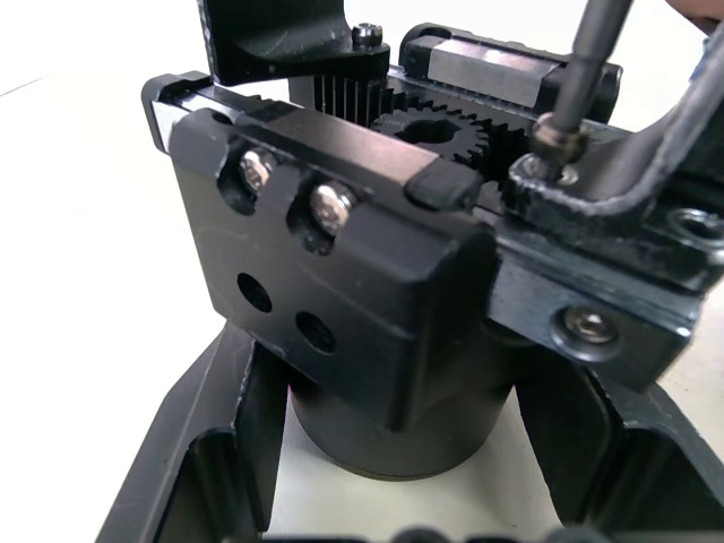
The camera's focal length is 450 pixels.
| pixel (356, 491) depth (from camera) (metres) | 0.08 |
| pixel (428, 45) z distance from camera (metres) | 0.07 |
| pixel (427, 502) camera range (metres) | 0.08 |
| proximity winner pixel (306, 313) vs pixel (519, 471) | pixel (306, 313) |
